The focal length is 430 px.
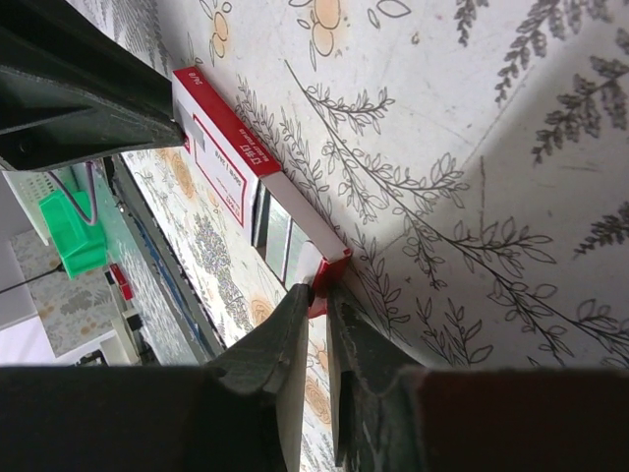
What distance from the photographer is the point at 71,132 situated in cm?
19.0

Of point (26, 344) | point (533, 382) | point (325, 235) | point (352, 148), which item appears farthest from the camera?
point (26, 344)

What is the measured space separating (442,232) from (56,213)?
87.5cm

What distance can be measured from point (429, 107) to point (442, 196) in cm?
2.0

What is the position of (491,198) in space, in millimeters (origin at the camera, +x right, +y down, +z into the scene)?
(36, -8, 85)

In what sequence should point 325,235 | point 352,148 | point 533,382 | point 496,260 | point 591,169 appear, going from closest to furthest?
1. point 533,382
2. point 591,169
3. point 496,260
4. point 352,148
5. point 325,235

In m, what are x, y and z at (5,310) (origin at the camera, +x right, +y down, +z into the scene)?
(-1.487, 0.357, 2.041)

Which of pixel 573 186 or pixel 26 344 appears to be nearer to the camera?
pixel 573 186

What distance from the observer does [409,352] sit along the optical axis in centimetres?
12.8

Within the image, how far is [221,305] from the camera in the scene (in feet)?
0.952

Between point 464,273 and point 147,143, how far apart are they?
15.1cm

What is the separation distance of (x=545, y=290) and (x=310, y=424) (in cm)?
18.0

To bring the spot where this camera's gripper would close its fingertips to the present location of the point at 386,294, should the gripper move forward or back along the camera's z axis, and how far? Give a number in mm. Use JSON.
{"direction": "back", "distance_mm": 22}

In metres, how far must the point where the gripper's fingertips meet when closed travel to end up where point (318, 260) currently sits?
0.019

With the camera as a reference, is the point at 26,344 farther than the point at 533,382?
Yes

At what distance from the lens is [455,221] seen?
0.094m

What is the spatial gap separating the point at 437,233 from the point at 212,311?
24.9cm

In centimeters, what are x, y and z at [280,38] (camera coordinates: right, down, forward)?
(-1.0, -5.7, 12.3)

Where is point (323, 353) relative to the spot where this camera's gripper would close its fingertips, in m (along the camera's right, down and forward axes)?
(0.003, 0.030, 0.031)

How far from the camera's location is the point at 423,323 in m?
0.117

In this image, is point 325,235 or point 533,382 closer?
point 533,382

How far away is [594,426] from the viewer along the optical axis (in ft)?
0.098

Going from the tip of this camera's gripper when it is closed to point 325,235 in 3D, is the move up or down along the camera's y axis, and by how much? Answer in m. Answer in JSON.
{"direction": "up", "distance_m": 0.020}

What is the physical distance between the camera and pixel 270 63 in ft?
0.432

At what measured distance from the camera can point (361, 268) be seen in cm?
13.3

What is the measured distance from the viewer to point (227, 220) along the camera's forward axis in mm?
217

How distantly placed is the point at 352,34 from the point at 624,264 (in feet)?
0.241
